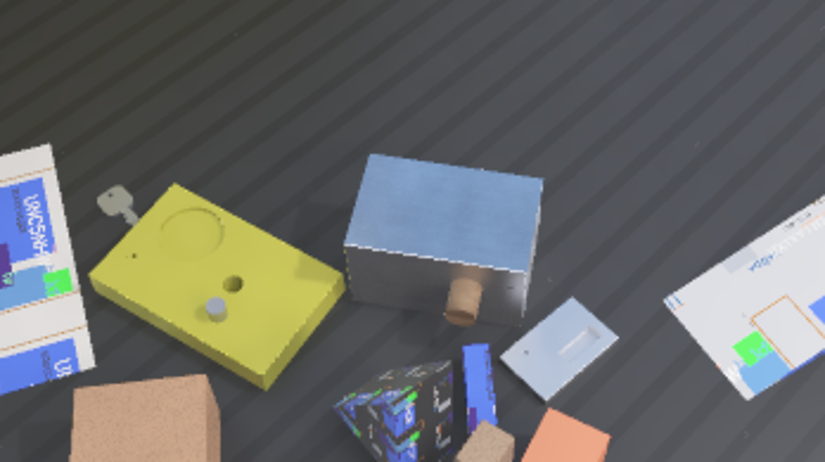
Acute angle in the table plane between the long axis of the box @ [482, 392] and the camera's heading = 0°
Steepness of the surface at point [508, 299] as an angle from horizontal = 90°
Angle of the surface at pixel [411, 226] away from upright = 90°
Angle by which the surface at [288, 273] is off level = 0°
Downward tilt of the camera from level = 56°
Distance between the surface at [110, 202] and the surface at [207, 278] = 0.119 metres
